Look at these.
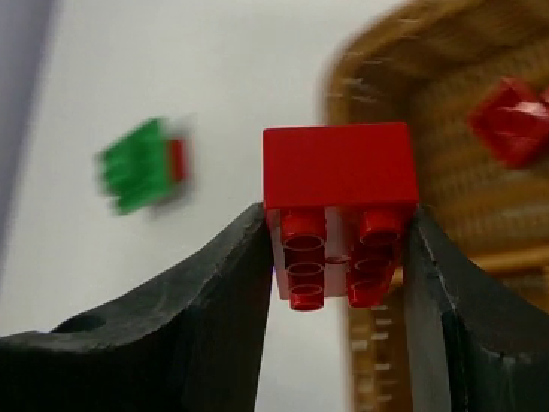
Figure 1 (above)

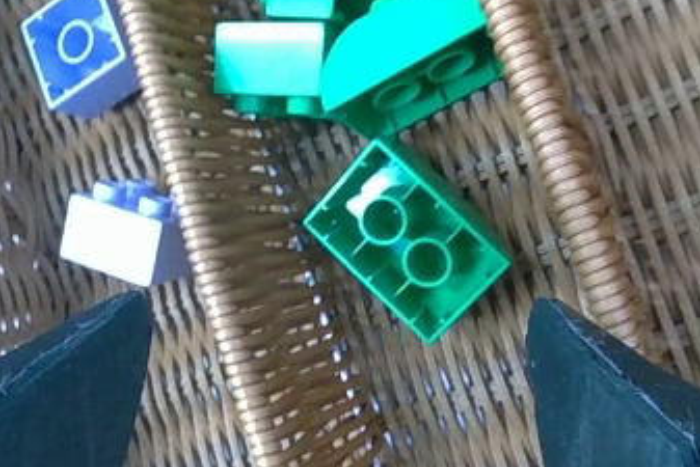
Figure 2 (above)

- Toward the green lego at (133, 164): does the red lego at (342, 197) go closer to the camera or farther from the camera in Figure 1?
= farther
